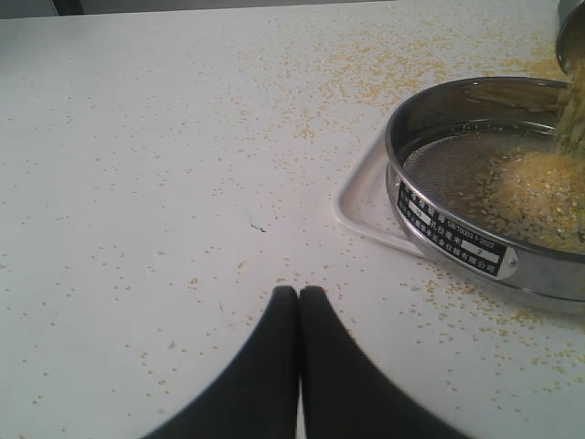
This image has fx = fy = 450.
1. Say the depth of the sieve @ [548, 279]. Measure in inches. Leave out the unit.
9.3
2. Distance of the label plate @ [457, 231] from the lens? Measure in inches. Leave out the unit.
10.1
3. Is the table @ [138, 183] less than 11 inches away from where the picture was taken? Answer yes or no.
no
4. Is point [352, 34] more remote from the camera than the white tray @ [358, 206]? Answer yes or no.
yes
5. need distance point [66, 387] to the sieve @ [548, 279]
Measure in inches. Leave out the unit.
10.3
